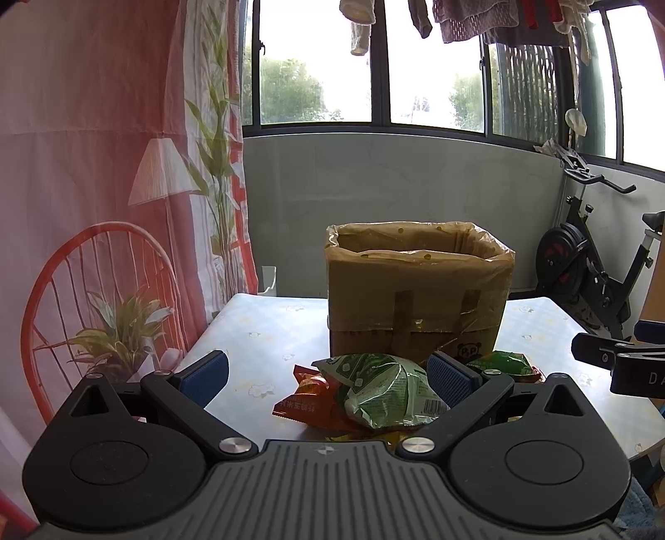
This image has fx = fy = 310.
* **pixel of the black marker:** Not in view
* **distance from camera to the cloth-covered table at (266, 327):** 65.7cm
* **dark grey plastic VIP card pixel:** No dark grey plastic VIP card in view
